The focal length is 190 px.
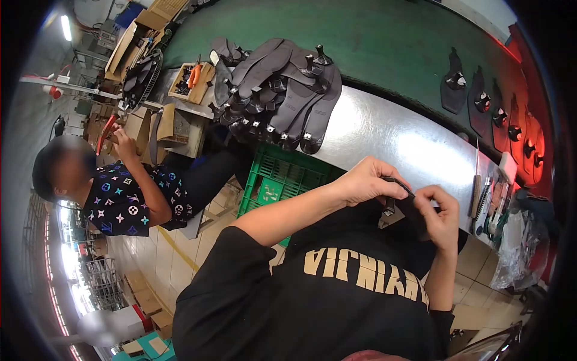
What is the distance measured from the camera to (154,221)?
52.6cm

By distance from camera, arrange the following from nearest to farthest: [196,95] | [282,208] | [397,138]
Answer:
[282,208], [397,138], [196,95]

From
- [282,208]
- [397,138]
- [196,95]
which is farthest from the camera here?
[196,95]

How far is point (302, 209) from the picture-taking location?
0.297m

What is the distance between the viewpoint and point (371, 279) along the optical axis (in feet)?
0.671

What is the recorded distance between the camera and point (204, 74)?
1.754ft

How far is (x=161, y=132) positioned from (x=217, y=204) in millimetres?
992

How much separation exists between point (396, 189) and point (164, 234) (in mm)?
2774

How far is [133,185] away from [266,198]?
0.550 m

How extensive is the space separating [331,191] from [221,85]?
0.508 meters

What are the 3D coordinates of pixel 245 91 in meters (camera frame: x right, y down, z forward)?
(-0.096, -0.218, 0.408)

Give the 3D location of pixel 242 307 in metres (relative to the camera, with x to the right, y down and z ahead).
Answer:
(-0.043, 0.129, 0.154)

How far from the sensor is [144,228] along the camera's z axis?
47.8 cm

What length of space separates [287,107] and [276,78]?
0.298ft

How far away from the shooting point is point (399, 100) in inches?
13.85

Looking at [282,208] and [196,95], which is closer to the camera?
[282,208]

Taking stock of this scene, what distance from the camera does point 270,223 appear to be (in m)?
0.312

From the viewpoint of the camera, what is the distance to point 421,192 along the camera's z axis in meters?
0.238

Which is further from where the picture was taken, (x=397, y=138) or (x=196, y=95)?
(x=196, y=95)

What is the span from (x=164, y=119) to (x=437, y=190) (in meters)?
0.910

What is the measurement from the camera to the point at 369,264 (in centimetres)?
22.3

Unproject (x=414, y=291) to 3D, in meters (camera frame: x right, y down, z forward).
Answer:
(0.191, 0.163, 0.185)
